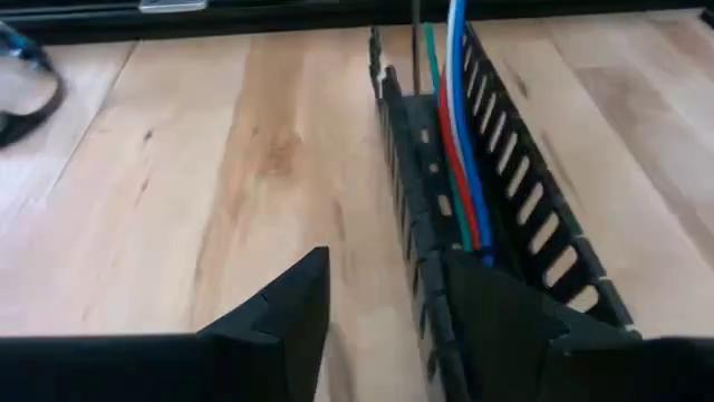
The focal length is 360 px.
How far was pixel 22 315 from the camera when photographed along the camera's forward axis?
0.186 metres

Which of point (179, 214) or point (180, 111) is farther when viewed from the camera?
point (180, 111)

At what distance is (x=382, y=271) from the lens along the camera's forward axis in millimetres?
192

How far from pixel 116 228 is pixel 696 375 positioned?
26.1cm

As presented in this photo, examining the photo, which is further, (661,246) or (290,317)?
(661,246)

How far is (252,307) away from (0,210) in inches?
10.86

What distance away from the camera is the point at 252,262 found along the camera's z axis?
200mm

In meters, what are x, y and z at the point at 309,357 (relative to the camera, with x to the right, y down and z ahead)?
(-0.011, 0.033, 0.079)

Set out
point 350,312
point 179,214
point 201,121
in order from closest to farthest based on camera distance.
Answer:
1. point 350,312
2. point 179,214
3. point 201,121

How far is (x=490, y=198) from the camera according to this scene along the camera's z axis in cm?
20.3

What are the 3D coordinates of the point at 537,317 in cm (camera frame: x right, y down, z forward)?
(3.2, 2.0, 6.5)

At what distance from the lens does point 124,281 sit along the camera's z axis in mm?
198

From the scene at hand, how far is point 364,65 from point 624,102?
0.210 metres

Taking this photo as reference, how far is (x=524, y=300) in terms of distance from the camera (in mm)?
71

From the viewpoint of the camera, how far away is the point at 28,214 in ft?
0.764

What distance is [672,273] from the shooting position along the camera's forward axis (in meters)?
0.184

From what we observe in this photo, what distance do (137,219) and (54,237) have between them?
0.050m
